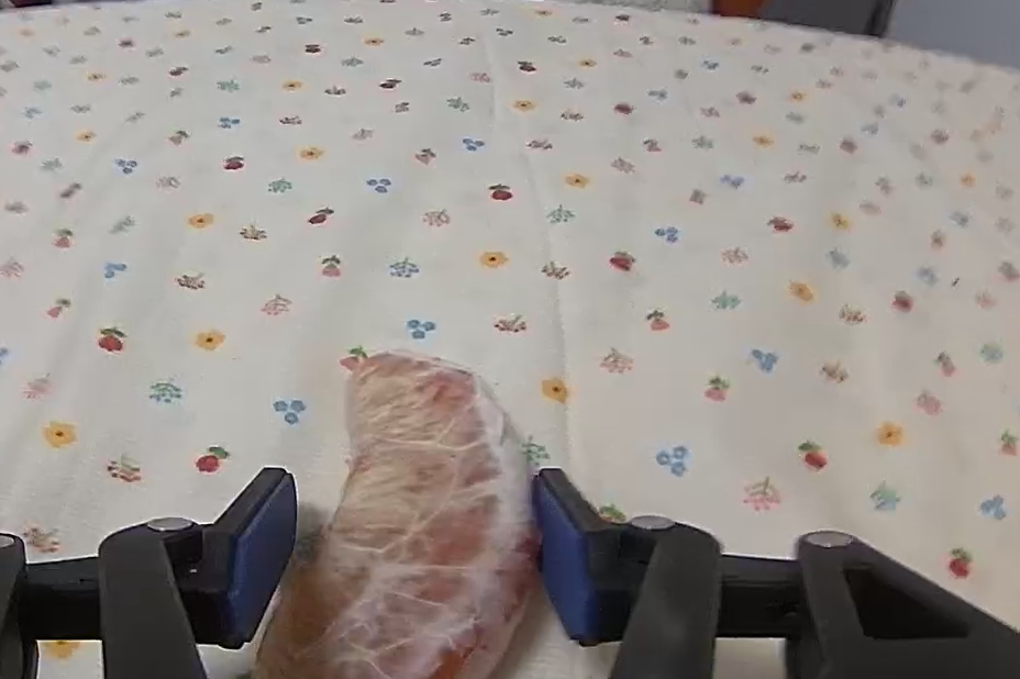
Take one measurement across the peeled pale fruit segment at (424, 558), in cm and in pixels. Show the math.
Actual span ≈ 3.4 cm
Endpoints: (327, 526), (528, 594)
Span in pixels = √((528 - 327)² + (594 - 526)²) = 212 px
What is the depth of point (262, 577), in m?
0.11
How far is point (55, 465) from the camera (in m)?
0.17
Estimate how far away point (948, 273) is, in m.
0.22
